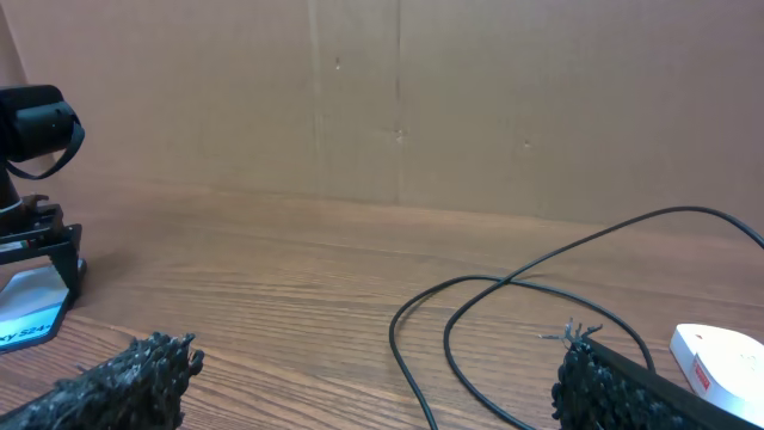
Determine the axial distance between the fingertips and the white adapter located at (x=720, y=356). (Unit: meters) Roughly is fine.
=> Approx. 0.16m
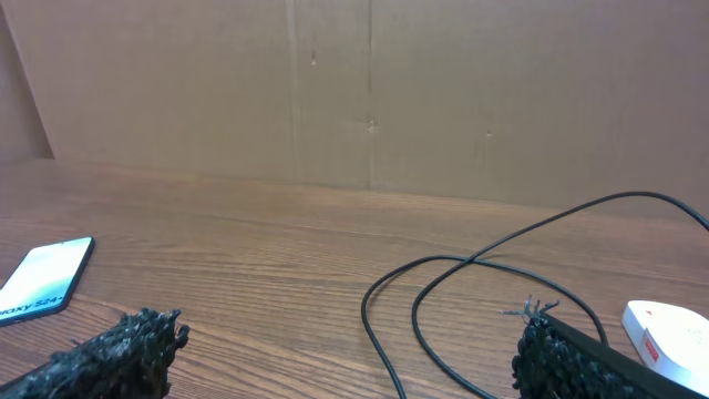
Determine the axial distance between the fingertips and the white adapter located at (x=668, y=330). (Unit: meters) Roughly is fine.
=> Approx. 0.16m
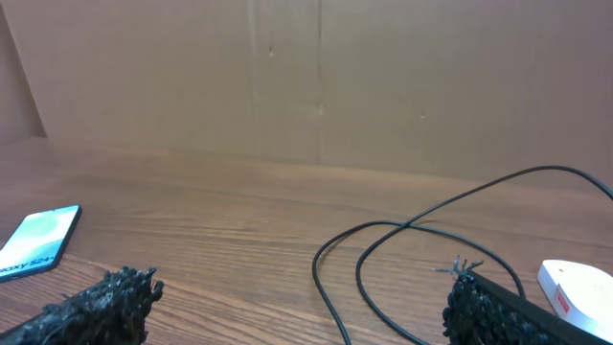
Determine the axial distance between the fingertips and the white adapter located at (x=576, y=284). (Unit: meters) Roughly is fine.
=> Approx. 0.16m
